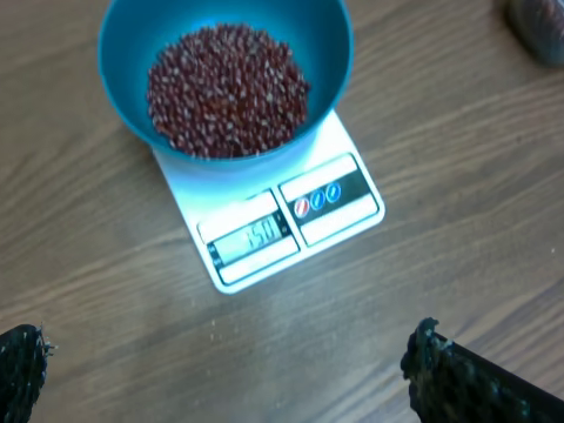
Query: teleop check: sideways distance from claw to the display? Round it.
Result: Should be 1 inch to the right.
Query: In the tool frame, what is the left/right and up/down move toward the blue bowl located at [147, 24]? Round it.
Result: The offset is 3 inches to the left and 3 inches up.
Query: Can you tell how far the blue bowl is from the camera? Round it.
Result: Looks like 11 inches.
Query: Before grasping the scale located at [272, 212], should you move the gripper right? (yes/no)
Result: yes
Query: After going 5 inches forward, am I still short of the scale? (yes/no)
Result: yes
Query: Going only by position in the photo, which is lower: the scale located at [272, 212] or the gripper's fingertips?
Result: The gripper's fingertips are lower in the photo.
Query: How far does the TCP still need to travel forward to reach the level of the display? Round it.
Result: 8 inches from the fingertips.
